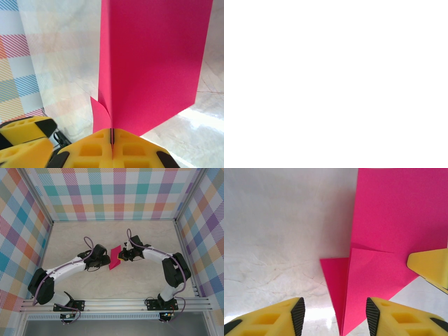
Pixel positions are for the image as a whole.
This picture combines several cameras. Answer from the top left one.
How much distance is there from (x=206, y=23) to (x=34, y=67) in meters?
0.602

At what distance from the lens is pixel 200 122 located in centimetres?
12.8

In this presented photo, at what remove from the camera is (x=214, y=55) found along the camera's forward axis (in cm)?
10.6

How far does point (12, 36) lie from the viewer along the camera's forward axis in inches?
21.22

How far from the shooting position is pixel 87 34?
0.730 feet

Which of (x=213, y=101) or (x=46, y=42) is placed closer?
(x=213, y=101)

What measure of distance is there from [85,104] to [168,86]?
222 mm

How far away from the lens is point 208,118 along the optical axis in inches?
4.76

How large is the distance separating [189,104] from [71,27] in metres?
0.230

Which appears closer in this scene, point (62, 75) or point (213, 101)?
point (213, 101)

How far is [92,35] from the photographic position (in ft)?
0.702

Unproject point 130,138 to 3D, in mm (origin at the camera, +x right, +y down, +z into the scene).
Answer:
(11, 30, 75)

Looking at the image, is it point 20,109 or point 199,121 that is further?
point 20,109

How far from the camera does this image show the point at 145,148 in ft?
0.215

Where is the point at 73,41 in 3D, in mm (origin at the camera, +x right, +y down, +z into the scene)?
(-70, -82, 262)

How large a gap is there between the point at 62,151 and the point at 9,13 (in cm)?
65.7

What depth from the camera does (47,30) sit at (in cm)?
34.7

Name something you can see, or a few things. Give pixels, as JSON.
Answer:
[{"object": "folded paper", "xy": [150, 59]}]
